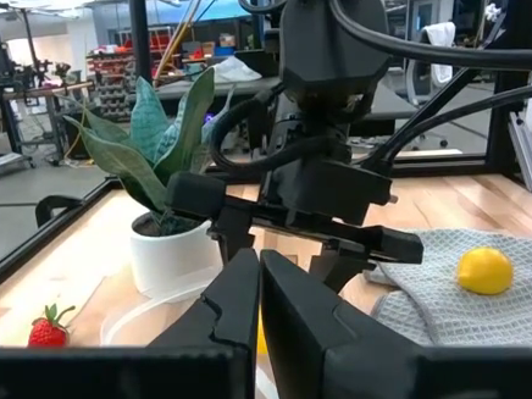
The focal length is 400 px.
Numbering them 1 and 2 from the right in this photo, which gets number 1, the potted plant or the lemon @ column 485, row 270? The lemon
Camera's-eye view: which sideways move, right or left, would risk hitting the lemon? Right
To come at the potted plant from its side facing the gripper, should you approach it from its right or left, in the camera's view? Right
